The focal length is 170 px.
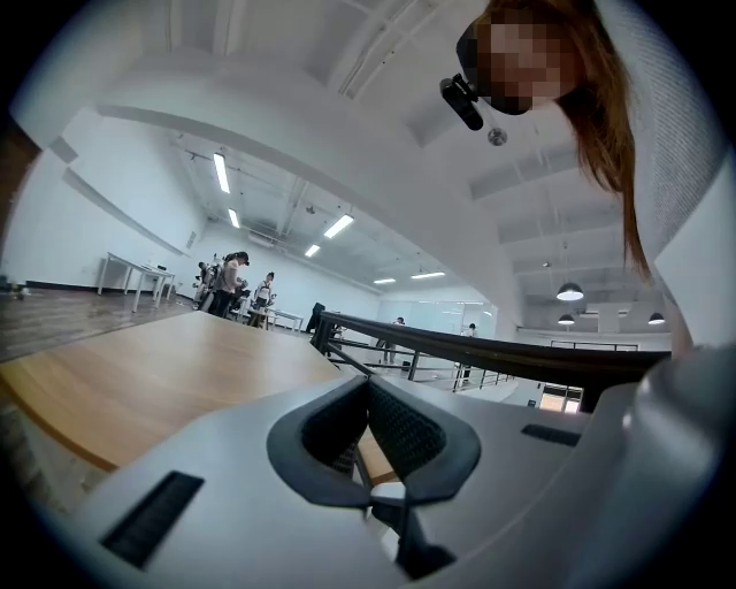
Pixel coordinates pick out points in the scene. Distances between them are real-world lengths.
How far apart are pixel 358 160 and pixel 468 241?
7.943ft

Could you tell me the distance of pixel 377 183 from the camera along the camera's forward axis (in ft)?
6.000

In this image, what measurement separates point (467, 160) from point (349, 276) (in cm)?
511.2

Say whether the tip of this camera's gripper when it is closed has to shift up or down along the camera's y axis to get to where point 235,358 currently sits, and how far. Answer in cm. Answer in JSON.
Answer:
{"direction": "down", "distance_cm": 18.5}

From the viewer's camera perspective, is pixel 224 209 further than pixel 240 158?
Yes

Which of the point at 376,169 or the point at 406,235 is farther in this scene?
the point at 406,235

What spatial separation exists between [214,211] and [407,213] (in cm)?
671.9

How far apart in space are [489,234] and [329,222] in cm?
441.9

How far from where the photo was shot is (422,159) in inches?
87.39

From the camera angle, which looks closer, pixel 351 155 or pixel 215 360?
pixel 215 360

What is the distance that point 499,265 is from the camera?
12.613ft

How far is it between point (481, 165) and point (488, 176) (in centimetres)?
31.0

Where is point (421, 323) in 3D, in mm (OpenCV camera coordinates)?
(1823, 1039, 5692)

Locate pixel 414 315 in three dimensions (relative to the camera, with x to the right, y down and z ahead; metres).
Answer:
(1.627, 0.783, 5.875)

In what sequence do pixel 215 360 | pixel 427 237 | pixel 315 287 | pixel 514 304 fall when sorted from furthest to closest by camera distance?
pixel 315 287
pixel 514 304
pixel 427 237
pixel 215 360

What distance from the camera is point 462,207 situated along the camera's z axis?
2814 millimetres

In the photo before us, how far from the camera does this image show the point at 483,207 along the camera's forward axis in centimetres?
323.6

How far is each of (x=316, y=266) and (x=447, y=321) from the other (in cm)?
516.3

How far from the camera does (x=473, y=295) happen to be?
511.4cm

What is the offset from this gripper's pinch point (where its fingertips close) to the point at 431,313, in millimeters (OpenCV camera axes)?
(2152, 629, 5515)

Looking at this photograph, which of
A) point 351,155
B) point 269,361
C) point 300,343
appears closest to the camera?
point 269,361

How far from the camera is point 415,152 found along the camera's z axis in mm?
2143

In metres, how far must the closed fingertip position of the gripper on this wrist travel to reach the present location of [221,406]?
0.375

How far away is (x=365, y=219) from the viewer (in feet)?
15.104

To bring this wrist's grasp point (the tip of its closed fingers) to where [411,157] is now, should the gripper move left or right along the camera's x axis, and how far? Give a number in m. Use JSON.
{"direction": "right", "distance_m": 0.619}

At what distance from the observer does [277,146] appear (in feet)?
4.048

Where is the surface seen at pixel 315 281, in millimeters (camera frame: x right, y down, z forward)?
(-2043, -472, 6666)
